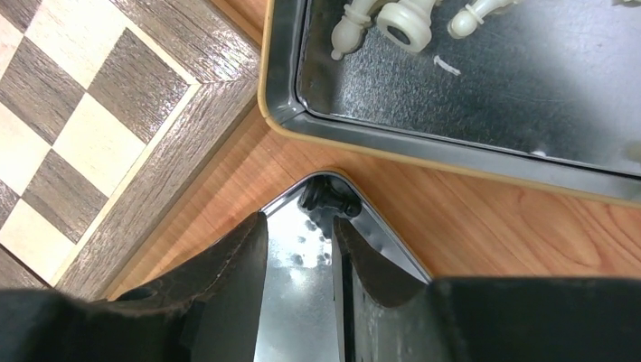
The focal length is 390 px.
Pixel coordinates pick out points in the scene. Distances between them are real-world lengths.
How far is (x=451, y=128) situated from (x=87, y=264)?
163 mm

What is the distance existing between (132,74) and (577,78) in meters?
0.162

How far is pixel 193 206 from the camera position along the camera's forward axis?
0.180m

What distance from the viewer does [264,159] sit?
16.8cm

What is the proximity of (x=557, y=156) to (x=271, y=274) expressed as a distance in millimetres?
127

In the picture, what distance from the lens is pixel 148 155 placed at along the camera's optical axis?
0.147 m

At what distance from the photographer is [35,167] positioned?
157mm

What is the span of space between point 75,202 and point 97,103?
44mm

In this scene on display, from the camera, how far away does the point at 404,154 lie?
0.481 ft

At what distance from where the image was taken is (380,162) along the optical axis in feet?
0.527

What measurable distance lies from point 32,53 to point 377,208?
0.485ft

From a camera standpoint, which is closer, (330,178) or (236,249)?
(236,249)

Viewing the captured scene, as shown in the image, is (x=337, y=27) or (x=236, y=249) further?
(x=337, y=27)

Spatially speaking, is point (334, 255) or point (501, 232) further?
point (501, 232)

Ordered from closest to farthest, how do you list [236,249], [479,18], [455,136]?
[236,249], [479,18], [455,136]

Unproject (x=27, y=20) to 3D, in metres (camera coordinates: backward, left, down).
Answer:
(-0.140, 0.109, -0.060)

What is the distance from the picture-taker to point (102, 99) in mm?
144

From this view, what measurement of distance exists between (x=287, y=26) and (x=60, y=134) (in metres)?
0.100

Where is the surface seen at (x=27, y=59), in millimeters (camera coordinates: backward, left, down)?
(-144, 112, -47)

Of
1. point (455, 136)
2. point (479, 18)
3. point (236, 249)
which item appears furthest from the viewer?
point (455, 136)

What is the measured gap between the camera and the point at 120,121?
14.5cm

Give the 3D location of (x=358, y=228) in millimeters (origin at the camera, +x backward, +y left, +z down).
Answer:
(-166, -16, 20)

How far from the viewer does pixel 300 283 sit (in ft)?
0.577
